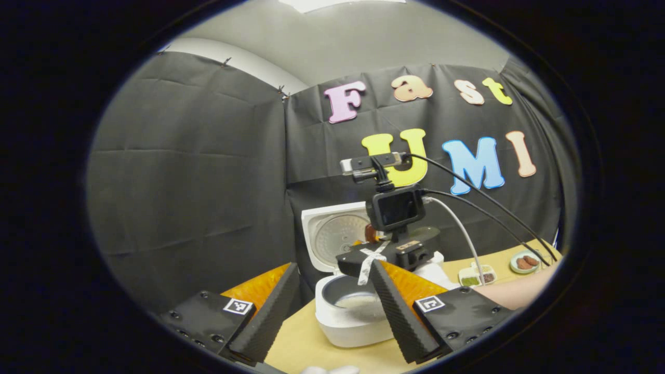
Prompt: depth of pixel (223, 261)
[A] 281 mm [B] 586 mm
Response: B

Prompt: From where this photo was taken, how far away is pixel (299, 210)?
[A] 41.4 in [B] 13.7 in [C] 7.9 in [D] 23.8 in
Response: A

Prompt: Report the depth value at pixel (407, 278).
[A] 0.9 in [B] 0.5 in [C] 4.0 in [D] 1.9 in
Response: C

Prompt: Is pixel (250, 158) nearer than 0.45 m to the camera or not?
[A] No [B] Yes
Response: A

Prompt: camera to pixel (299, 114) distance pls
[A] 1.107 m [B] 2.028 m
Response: A

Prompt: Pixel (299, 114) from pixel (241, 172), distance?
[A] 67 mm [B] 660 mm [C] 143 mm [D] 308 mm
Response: B

